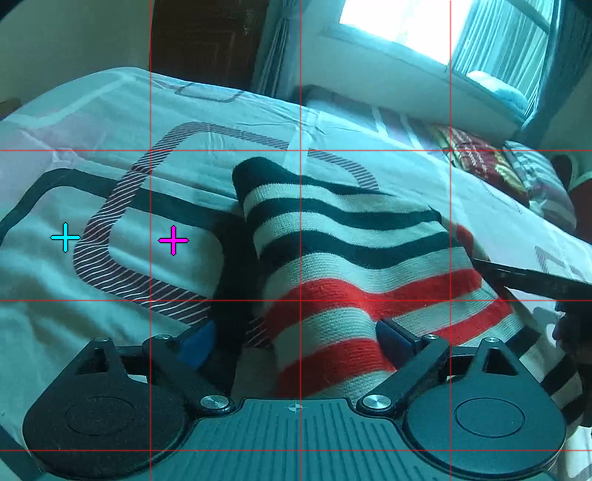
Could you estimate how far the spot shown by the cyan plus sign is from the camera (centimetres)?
16.2
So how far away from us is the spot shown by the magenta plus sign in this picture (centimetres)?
19.1
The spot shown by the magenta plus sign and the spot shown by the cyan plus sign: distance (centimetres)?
9.9
